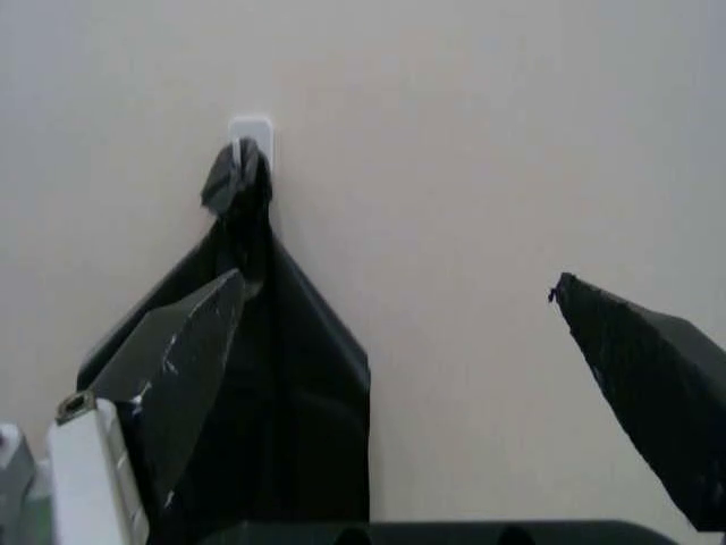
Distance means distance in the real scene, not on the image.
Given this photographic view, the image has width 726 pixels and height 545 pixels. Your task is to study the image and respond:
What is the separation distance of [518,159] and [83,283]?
48.9 centimetres

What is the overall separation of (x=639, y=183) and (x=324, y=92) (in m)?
0.320

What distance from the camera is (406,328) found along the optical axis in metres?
0.378

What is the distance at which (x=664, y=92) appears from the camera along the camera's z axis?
1.148ft

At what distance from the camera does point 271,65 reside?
0.396m

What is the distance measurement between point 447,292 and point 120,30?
1.396 ft

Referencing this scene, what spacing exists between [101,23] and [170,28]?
0.278ft

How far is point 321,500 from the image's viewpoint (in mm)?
355

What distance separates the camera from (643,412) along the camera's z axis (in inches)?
3.46

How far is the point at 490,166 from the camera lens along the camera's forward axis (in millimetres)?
369

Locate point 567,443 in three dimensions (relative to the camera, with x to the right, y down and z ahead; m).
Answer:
(0.208, 0.123, 0.361)

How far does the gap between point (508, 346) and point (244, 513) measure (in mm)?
307

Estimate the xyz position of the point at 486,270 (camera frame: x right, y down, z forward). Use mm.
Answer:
(129, -5, 369)

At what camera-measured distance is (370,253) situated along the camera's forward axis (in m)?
0.383

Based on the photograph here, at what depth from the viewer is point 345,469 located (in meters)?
0.342

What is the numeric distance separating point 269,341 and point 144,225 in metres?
0.177

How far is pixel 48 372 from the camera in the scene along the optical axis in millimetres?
425

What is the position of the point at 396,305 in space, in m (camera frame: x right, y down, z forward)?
(0.040, 0.022, 0.379)
